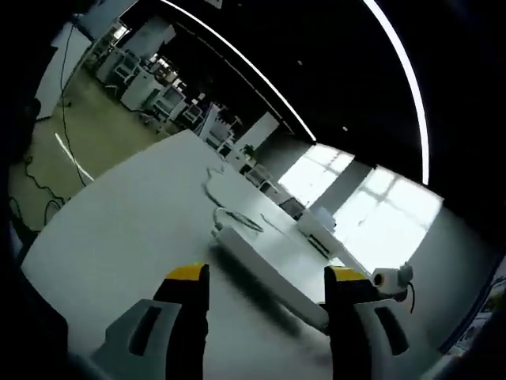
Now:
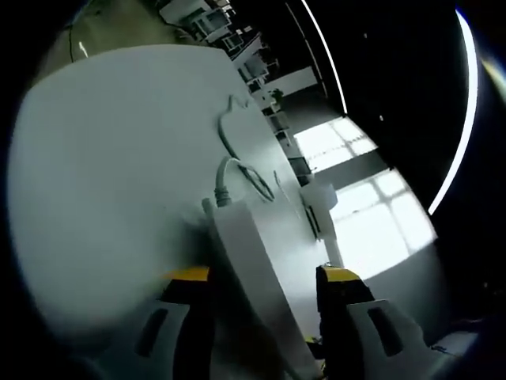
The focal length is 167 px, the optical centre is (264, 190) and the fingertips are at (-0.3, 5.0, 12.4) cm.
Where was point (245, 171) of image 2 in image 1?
[233, 215]
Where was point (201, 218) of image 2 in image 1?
[213, 240]
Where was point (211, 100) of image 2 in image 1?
[194, 173]
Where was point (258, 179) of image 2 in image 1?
[245, 219]
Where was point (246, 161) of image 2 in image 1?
[232, 209]
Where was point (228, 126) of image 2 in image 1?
[211, 187]
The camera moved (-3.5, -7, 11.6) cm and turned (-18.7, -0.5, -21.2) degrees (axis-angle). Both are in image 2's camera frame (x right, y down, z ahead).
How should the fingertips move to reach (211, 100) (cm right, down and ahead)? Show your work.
In image 1: (194, 173)
Lens distortion: too large to triangulate
Depth ≈ 26.0 cm
Right of the camera ≈ -9.6 cm
Down from the camera ≈ -16.2 cm
Offset = (right, down, depth) − fingertips = (-9.6, -16.2, 26.0) − (-0.3, 5.0, 12.4) = (-9.3, -21.2, 13.6) cm
Would the fingertips close on that exact spot? no
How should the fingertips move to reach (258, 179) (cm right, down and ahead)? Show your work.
In image 1: (245, 219)
Lens distortion: small
Without the rotation = (245, 219) rotated by (18.7, 0.5, 21.2) degrees = (247, 157)
Disparity in y = 157 − 179 = -22 px
Pixels from centre = 157 − 190 = -33 px
Depth = (focal length × move down − pixels from centre × move ahead) / disparity = (167 × (-7) − (-33) × 11.6) / (-22) = (-1169 − (-382.8)) / (-22) = -786.2 / (-22) = 35.7 cm
Right of the camera = (x − centre x) × depth / focal length = (258 − 264) × 35.7 / 167 = -1.3 cm
Down from the camera = (y − centre y) × depth / focal length = (179 − 190) × 35.7 / 167 = -2.4 cm
Offset = (right, down, depth) − fingertips = (-1.3, -2.4, 35.7) − (-0.3, 5.0, 12.4) = (-1.0, -7.4, 23.3) cm
Would the fingertips close on that exact spot? no
